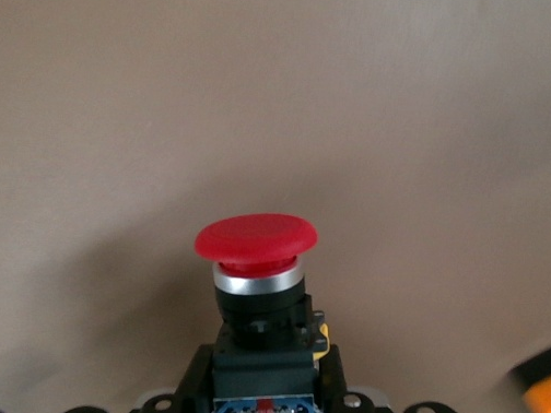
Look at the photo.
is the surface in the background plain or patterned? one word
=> Plain
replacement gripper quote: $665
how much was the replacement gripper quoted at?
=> $665
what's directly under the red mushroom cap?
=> a silver ring
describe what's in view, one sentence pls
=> A red mushroom-style push button with a silver collar sits on a black base against a plain beige-brown surface, with part of a black and orange object at the right edge.
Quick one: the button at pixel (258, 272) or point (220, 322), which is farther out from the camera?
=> point (220, 322)
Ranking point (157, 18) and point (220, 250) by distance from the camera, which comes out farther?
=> point (157, 18)
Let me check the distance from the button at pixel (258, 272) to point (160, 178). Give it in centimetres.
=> ~25.8 cm
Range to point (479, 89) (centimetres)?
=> ~32.4 cm
